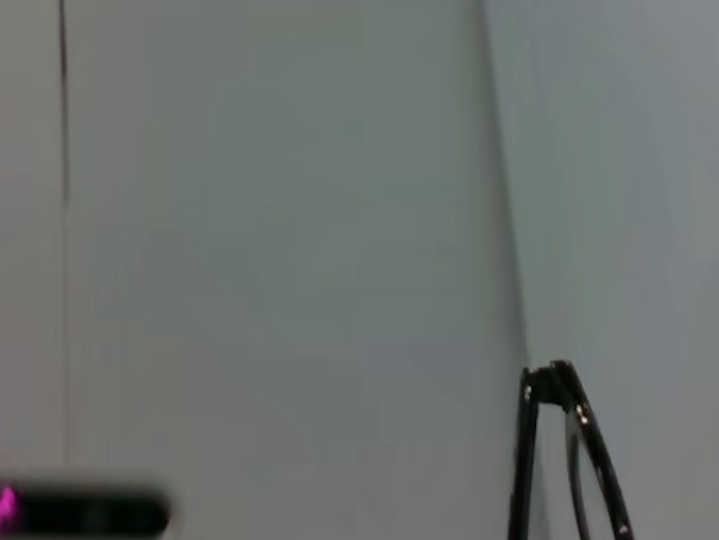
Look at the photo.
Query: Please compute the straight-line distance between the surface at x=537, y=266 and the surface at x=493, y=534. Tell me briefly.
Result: Just about 21.4 cm.
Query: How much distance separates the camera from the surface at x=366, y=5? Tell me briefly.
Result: 82.7 cm or so.
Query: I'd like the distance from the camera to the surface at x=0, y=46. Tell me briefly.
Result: Looks like 73.7 cm.
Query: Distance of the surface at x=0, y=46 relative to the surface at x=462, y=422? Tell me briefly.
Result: About 45.1 cm.
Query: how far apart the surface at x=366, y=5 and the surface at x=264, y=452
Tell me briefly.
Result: roughly 36.4 cm
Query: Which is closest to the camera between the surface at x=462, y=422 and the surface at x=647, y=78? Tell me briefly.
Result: Going with the surface at x=647, y=78.
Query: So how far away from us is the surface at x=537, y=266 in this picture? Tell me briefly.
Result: About 82.5 cm.
